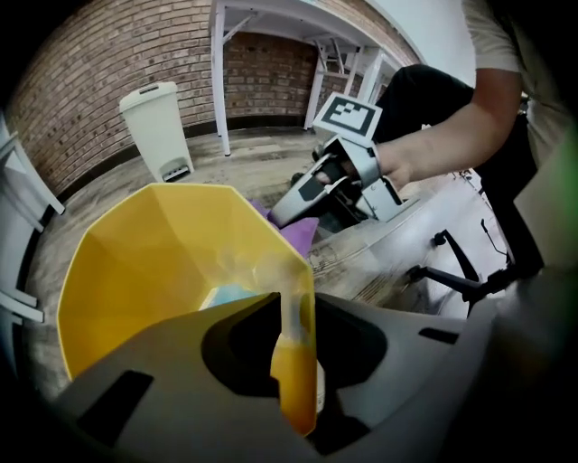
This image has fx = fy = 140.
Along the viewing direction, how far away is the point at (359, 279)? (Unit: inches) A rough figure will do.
15 in.
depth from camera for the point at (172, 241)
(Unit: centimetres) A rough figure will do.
Roughly 13 cm.
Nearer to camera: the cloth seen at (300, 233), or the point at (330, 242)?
It looks like the cloth seen at (300, 233) is nearer.
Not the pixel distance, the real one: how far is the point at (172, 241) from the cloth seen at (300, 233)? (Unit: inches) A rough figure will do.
I'd say 6 in.
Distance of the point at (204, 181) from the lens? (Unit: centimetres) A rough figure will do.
52 cm or so.
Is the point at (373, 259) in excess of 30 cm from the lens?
yes
